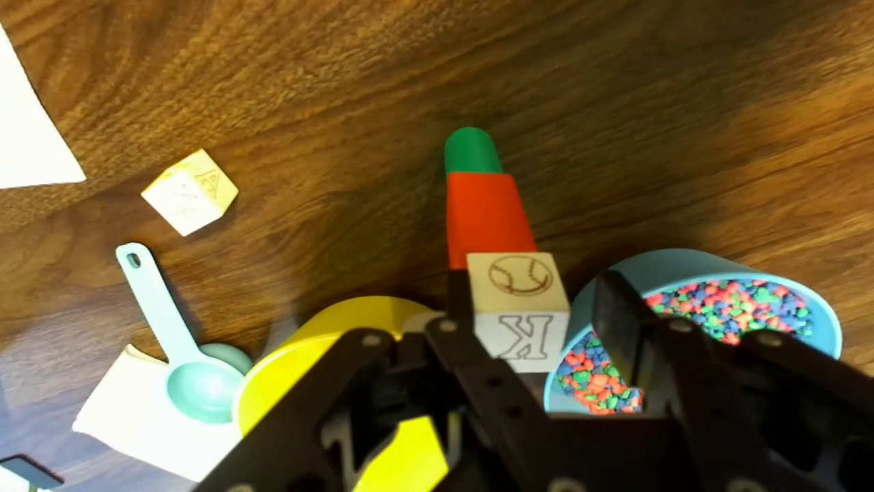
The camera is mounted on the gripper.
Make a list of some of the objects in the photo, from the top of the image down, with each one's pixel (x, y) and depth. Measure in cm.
white paper: [33, 152]; 27.5 cm
red and green object: [485, 212]; 19.6 cm
blue cup: [650, 273]; 28.5 cm
colorful gravel: [726, 311]; 30.5 cm
light blue measuring spoon: [203, 383]; 35.7 cm
white paper: [130, 411]; 39.3 cm

